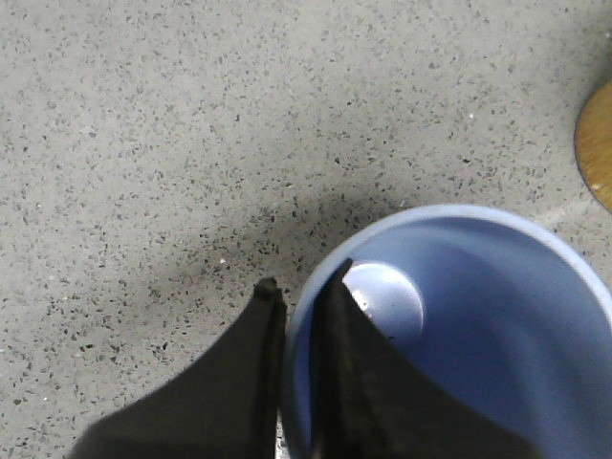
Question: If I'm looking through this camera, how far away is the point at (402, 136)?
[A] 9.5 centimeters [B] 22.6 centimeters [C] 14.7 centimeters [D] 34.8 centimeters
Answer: B

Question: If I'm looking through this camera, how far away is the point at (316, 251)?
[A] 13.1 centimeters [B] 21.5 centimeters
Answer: B

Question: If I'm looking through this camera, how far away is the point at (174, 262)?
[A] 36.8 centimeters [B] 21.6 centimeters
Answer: B

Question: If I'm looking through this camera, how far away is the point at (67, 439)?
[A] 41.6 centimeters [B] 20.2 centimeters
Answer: B

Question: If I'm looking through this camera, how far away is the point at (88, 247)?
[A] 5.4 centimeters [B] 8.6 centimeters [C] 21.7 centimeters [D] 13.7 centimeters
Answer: C

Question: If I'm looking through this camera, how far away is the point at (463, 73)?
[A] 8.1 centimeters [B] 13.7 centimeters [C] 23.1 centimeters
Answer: C

